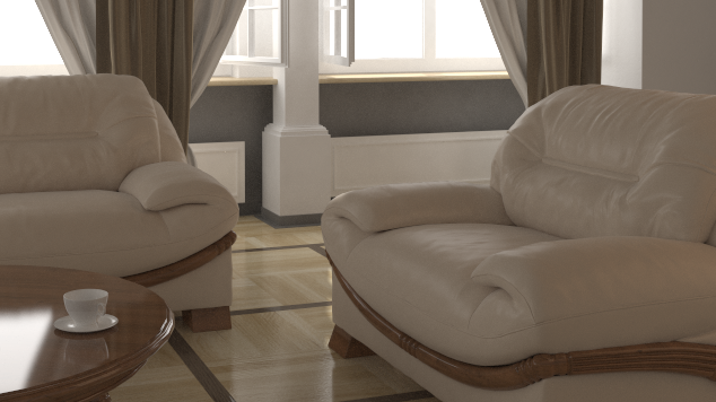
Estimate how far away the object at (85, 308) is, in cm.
236.5
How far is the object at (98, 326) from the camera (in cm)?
237.1
